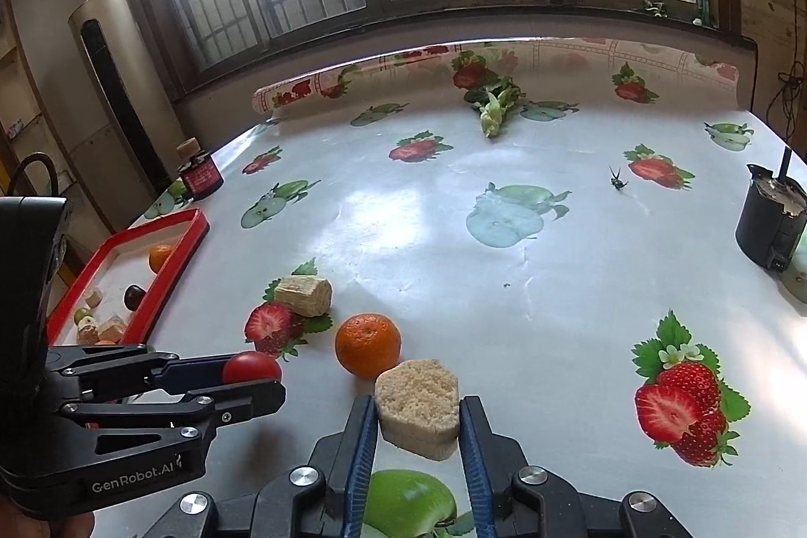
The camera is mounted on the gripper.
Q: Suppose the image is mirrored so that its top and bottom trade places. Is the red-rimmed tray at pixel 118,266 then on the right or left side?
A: left
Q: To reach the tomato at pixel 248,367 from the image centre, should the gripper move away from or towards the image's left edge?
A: towards
